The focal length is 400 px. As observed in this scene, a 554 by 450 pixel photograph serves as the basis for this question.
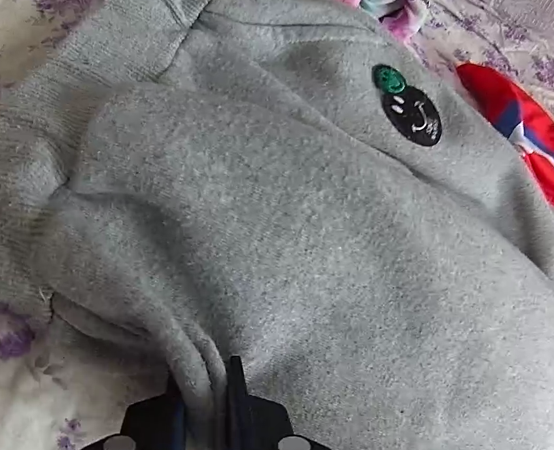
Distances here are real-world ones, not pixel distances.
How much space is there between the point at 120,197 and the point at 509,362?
0.169 meters

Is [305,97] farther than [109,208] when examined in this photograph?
Yes

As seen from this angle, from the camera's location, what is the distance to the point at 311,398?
122 mm

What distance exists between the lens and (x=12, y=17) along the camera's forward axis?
0.555ft

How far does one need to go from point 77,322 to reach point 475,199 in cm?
21.5

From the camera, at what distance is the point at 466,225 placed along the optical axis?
0.494 feet

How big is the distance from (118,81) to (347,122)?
4.04 inches

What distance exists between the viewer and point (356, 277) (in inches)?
4.95

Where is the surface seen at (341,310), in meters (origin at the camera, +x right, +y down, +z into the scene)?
(0.021, 0.027, 0.125)

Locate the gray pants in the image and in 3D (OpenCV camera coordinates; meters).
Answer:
(306,247), at (0.009, 0.007, 0.119)

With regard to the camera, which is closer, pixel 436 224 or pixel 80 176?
pixel 80 176

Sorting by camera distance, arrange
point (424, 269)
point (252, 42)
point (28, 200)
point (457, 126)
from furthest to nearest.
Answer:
point (457, 126) → point (252, 42) → point (424, 269) → point (28, 200)

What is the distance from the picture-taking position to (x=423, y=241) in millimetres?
133

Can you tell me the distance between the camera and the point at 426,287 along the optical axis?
13.4cm

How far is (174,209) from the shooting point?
107mm

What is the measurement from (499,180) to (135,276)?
0.724 ft

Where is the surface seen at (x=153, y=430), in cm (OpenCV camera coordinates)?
(-2.6, 4.6, 7.8)

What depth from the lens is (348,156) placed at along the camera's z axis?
127mm
